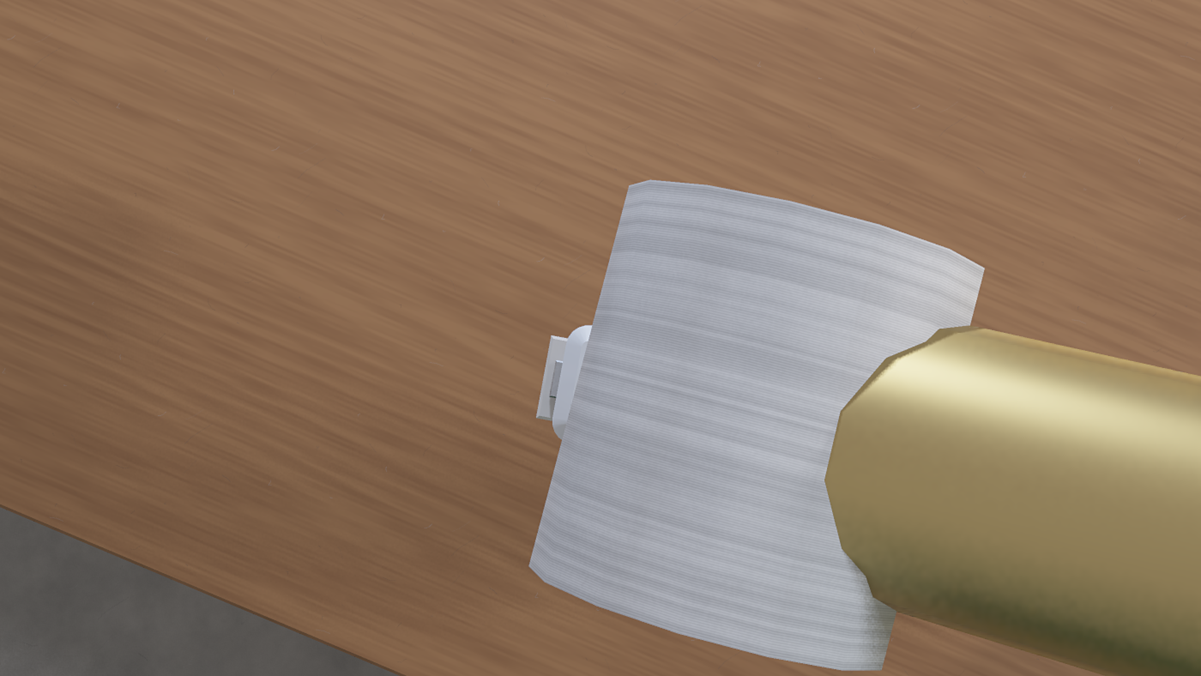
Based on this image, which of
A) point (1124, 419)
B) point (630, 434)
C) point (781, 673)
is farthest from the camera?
point (781, 673)

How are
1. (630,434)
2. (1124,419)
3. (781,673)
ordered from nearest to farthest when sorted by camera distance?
(1124,419), (630,434), (781,673)

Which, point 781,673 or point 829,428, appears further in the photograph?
point 781,673

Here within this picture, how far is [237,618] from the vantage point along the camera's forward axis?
1.427 metres

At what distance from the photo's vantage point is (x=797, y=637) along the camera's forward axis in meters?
0.294

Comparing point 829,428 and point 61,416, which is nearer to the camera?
point 829,428

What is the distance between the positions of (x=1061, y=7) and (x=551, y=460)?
382 millimetres

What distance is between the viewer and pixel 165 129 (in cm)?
83.4

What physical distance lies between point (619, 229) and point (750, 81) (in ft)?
1.722

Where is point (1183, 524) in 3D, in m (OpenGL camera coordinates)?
(0.104, -0.033, -0.267)

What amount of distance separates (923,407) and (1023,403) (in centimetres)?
1.9

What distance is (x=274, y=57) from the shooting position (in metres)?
0.835

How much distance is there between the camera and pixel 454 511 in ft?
2.719

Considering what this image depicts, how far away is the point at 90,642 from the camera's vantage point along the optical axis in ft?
4.677

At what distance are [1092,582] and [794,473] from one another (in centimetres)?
5.8

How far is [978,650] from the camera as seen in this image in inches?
32.59

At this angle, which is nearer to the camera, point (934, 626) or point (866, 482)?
point (866, 482)

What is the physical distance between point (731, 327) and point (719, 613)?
56 millimetres

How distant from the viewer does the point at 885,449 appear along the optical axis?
0.949 feet

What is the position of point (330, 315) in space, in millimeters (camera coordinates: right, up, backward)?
(-150, 13, -831)

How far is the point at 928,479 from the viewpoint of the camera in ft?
0.937

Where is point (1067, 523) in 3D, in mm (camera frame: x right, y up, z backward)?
(86, -34, -275)

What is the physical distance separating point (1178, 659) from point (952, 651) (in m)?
0.574
